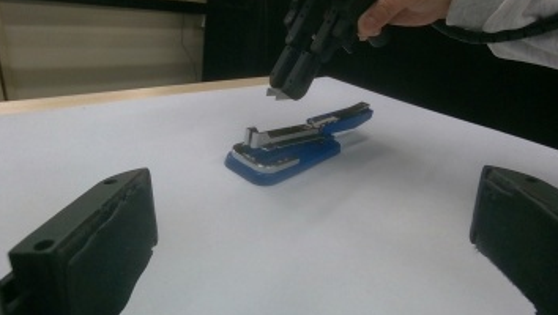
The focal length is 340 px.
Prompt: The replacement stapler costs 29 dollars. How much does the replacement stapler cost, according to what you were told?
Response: The replacement stapler costs 29 dollars.

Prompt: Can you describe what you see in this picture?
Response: A blue stapler lies open on a white tabletop between two dark gripper fingers, while a person's hand holds a black device above it.

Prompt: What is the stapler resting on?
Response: A white tabletop.

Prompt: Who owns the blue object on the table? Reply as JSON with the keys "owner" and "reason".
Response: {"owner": null, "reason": "I can't tell who owns it from the photo."}

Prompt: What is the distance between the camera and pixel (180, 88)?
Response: 507 mm

